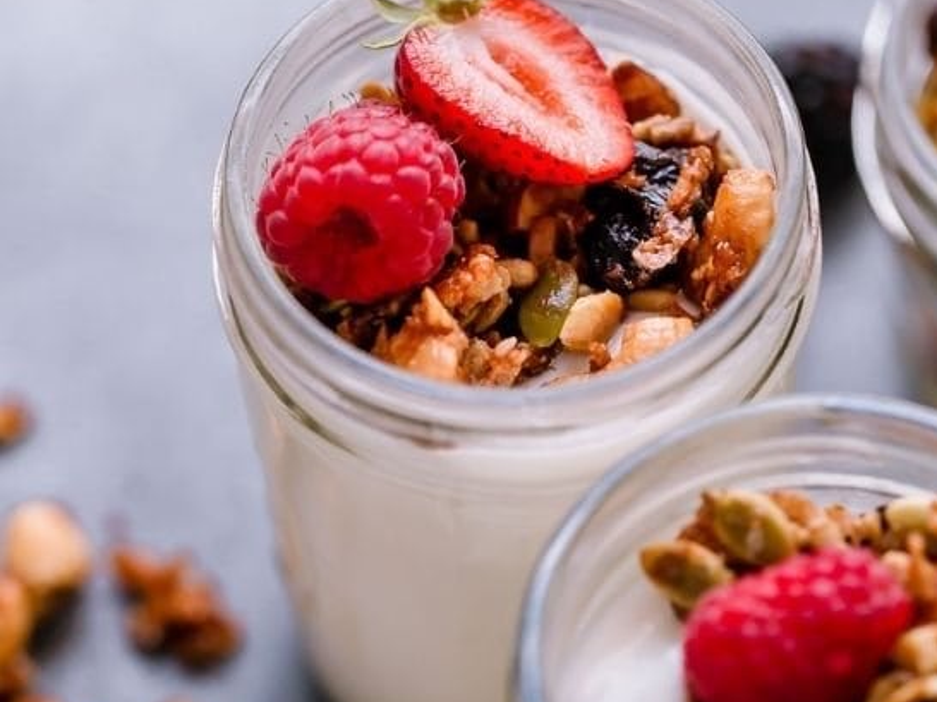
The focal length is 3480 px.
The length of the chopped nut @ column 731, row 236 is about 1.9 centimetres.
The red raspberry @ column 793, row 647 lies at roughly 39.1 centimetres from the camera.
